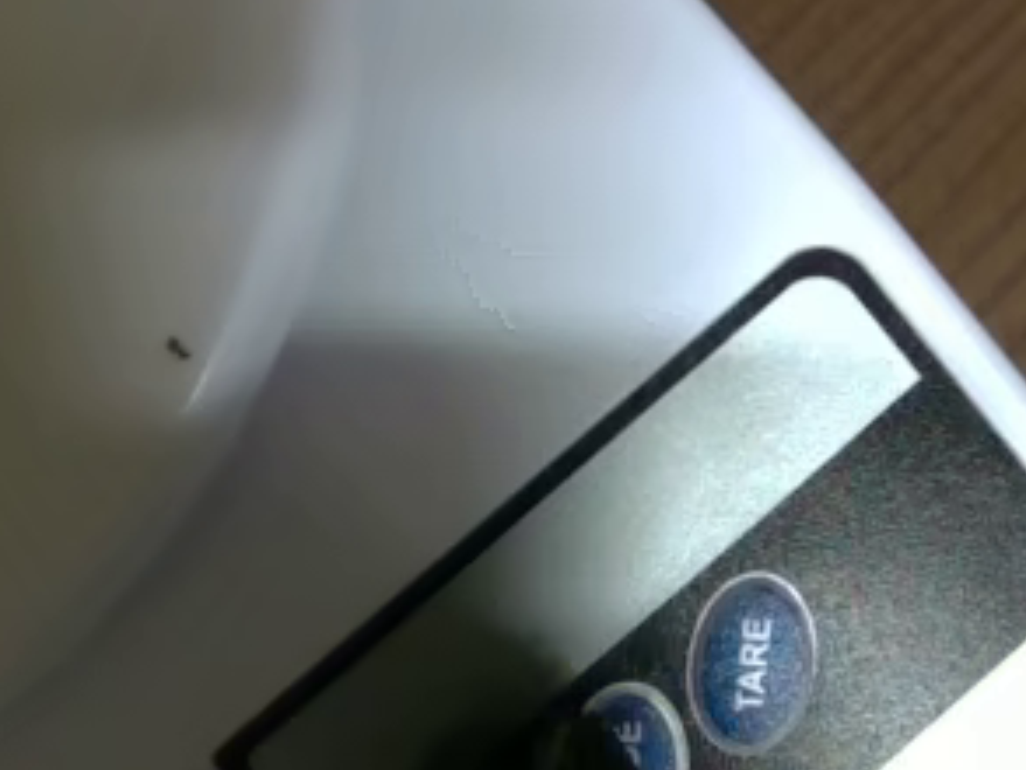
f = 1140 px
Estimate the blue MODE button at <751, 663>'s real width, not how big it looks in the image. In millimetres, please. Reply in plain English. A grasp on the blue MODE button at <751, 663> requires a jaw opening of about 11 mm.
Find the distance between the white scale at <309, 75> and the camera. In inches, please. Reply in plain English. In camera coordinates, the white scale at <309, 75> has a depth of 3.3 in.
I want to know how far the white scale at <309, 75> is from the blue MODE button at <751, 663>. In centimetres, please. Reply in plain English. As the crow flies, the white scale at <309, 75> to the blue MODE button at <751, 663> is 5.9 cm.
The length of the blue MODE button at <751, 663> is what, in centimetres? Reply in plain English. In real life, the blue MODE button at <751, 663> is about 1.5 cm long.
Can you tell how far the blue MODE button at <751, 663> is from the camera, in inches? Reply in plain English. The estimated depth of the blue MODE button at <751, 663> from the camera is 3.8 in.
